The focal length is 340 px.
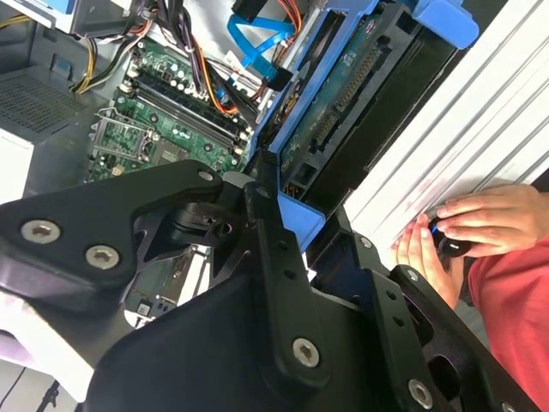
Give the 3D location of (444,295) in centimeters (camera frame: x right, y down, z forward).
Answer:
(25.4, 13.5, 50.0)

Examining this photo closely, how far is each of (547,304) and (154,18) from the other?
74.2cm

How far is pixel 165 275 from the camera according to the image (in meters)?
0.46

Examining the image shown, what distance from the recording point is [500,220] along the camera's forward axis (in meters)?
0.43

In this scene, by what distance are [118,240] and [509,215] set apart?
1.603 ft

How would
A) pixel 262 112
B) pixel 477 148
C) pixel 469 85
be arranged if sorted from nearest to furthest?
pixel 262 112 < pixel 469 85 < pixel 477 148

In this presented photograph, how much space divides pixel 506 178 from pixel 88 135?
558 millimetres

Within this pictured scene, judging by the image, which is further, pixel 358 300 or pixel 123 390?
pixel 358 300

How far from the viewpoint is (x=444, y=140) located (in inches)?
17.63

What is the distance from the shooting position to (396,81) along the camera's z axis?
0.10 meters

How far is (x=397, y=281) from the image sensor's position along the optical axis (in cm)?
11.4

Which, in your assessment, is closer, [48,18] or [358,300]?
[358,300]

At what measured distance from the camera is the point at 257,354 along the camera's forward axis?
6.5 cm

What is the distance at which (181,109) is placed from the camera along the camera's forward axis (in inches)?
16.12

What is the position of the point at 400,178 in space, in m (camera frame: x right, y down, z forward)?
(0.179, -0.037, 0.478)

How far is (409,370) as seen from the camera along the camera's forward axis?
70 millimetres

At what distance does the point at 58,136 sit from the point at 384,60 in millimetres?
341

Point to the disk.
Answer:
[344, 112]
